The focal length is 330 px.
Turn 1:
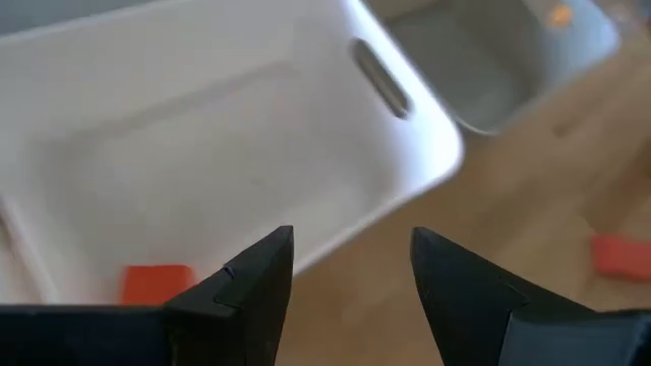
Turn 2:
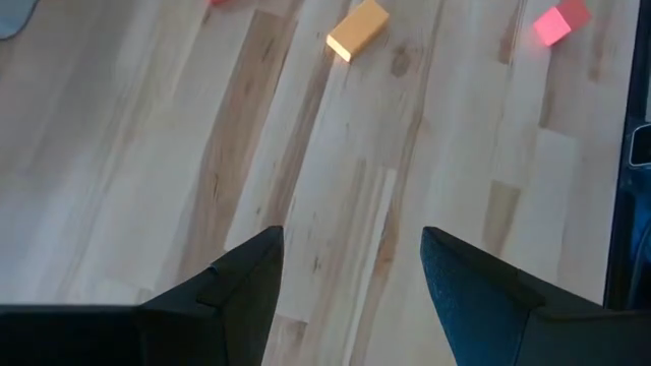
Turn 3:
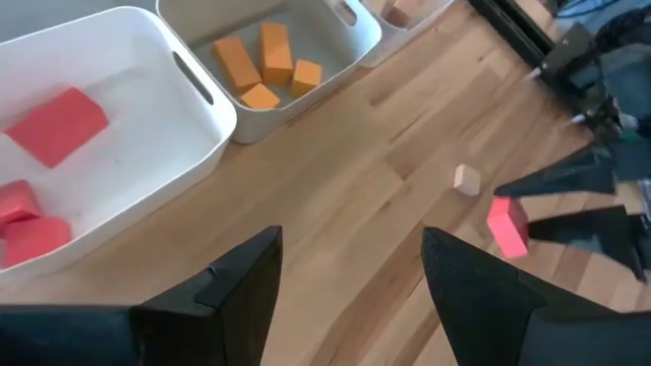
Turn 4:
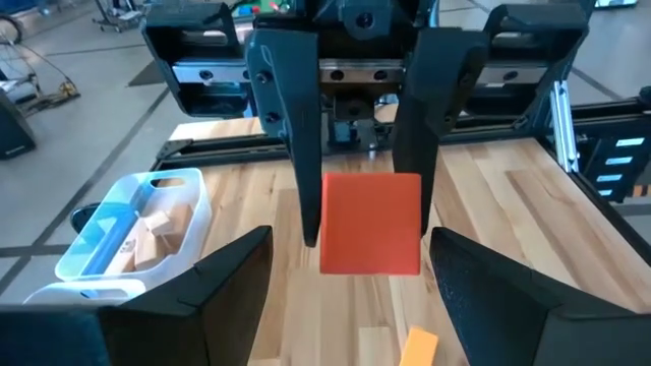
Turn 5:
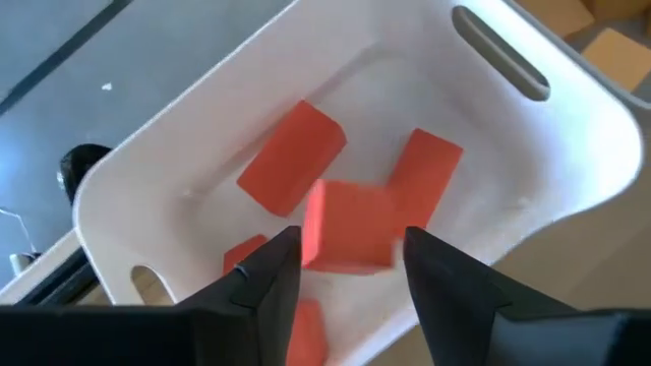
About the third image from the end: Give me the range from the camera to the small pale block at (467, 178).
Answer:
roughly 41.4 centimetres
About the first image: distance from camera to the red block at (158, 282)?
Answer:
roughly 15.4 centimetres
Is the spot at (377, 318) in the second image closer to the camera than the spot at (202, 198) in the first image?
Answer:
no
